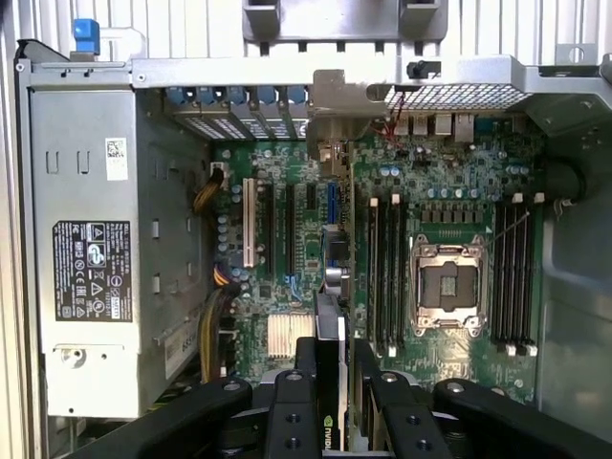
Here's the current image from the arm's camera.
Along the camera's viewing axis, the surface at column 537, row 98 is 28.9 cm out.
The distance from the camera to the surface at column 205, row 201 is 31.1 cm.
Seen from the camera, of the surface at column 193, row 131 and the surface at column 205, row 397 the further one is the surface at column 193, row 131.
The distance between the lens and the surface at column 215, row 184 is 31.1 cm.
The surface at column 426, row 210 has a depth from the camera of 36.5 cm.
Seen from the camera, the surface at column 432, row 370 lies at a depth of 38.0 cm.
